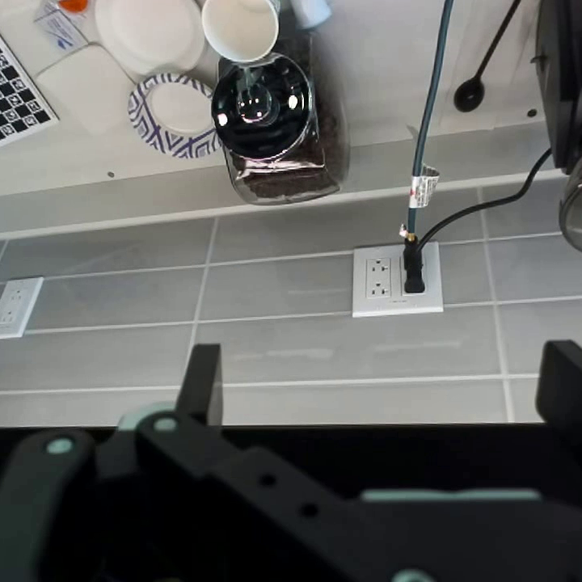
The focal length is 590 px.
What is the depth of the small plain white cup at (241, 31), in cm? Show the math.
True span ≈ 8.8 cm
Edge pixels: (204, 31), (278, 31)
Apparent span = 278 - 204 = 74 px
Distance = focal length · true span / apparent span = 590 · 8.8 / 74 = 70.2 cm
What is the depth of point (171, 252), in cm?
94.4
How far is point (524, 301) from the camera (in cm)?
73.5
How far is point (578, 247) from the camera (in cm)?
60.1
